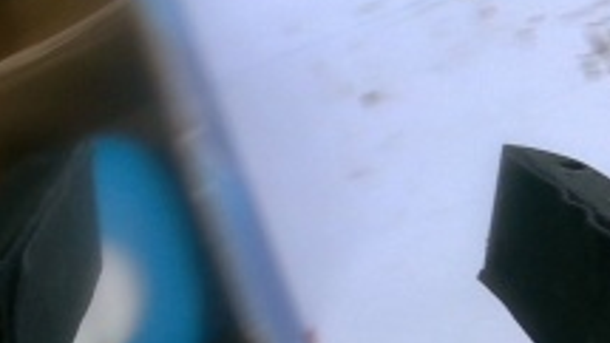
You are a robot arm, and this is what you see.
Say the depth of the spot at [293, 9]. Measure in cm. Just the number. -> 33.9
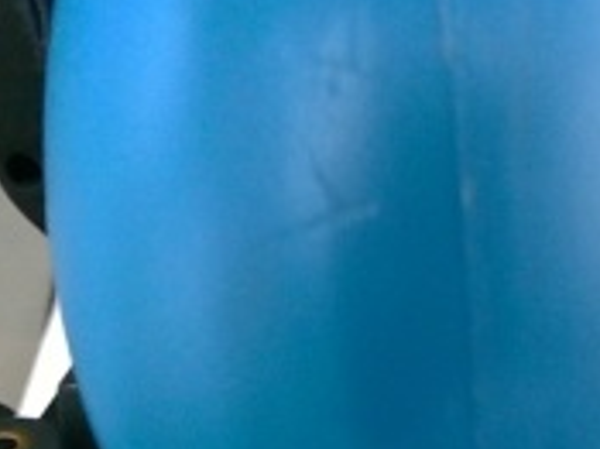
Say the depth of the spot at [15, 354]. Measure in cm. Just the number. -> 113.3
